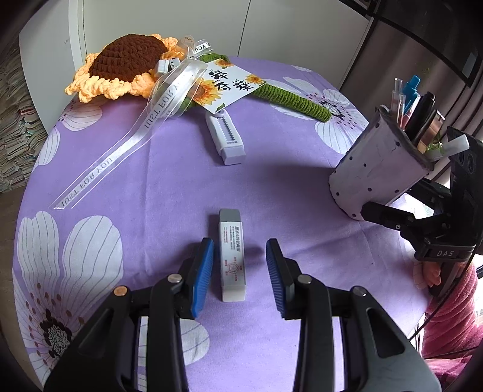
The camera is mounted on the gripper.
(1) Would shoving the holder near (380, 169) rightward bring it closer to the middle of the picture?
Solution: No
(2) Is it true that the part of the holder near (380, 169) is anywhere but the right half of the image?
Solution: No
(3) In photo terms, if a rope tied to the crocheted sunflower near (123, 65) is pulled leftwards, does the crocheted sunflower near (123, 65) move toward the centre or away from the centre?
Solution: Away from the centre
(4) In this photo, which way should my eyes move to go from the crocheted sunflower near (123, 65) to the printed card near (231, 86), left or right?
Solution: Right
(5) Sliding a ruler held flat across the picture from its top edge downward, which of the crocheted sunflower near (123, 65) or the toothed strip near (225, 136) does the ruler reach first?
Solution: The crocheted sunflower
